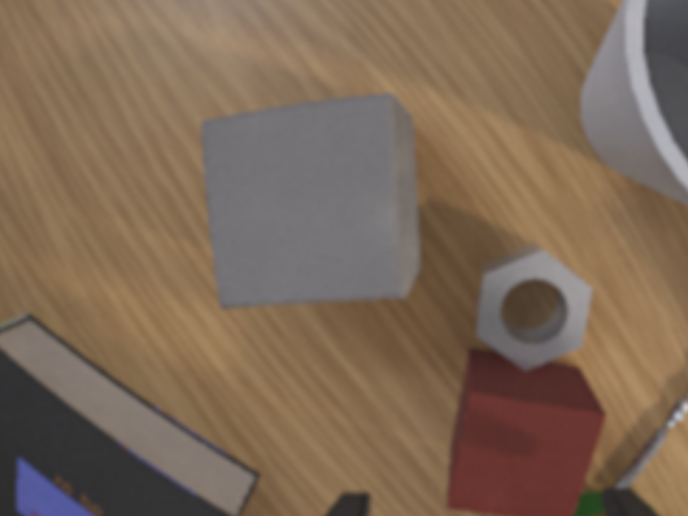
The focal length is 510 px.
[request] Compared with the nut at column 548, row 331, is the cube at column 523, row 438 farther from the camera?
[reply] No
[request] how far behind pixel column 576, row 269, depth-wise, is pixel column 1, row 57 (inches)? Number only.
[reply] 1.6
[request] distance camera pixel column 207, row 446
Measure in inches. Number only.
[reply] 7.6
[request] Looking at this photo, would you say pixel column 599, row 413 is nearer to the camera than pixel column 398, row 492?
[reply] Yes
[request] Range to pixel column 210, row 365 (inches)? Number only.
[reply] 7.4
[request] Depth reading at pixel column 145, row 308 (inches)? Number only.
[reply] 7.5
